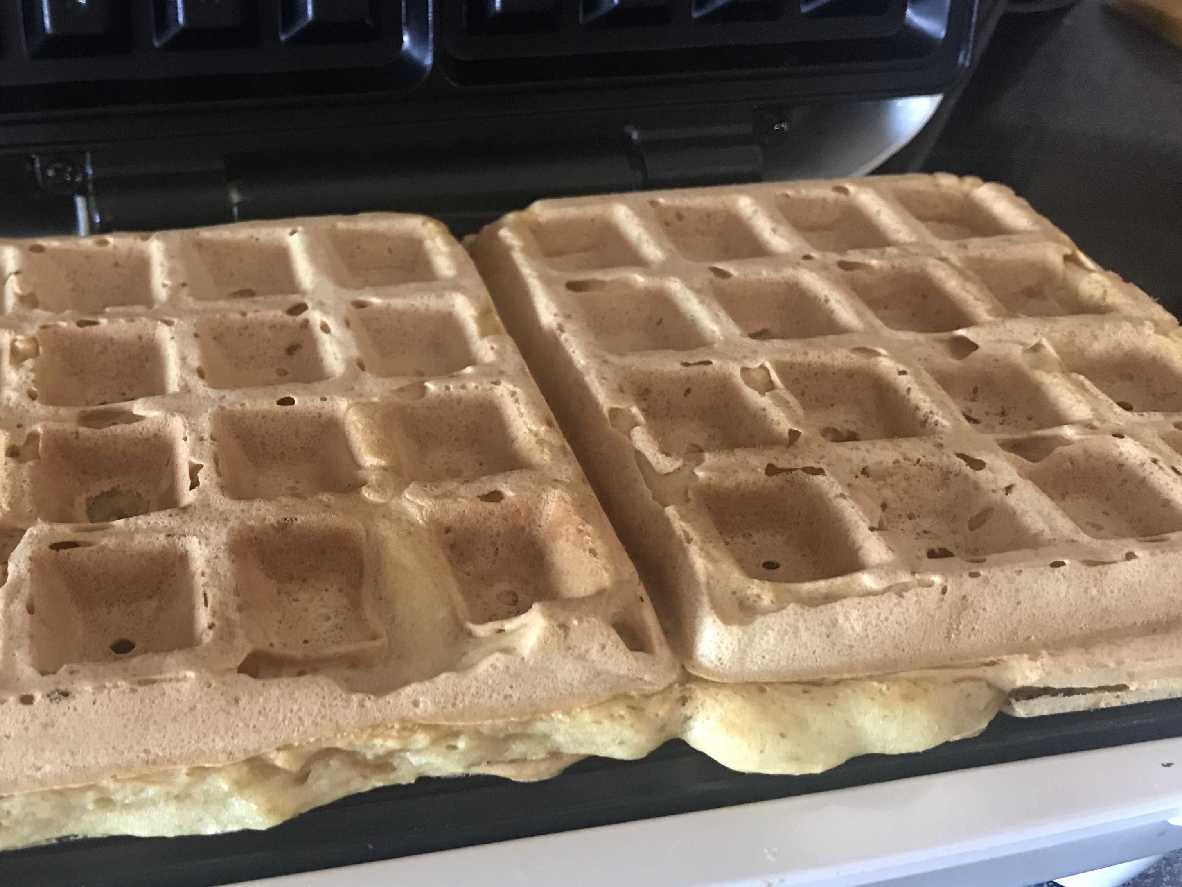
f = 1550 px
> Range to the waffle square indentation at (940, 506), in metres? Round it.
0.22 metres
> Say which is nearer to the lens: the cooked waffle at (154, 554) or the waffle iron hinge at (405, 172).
the cooked waffle
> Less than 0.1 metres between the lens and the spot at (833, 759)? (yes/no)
no
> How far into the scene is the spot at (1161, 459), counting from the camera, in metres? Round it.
0.22 metres
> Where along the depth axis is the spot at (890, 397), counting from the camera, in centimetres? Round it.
23 centimetres
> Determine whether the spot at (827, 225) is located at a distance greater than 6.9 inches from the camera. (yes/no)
yes
